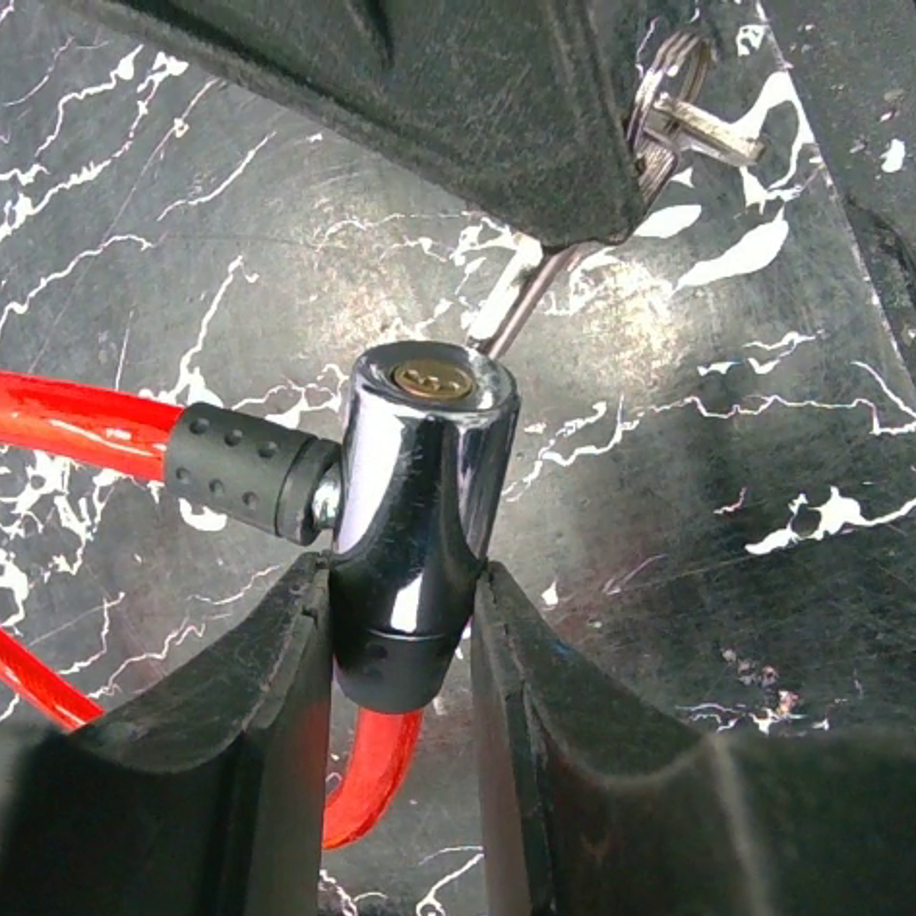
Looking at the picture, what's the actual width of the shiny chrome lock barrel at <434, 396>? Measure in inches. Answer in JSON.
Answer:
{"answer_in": 0.9}
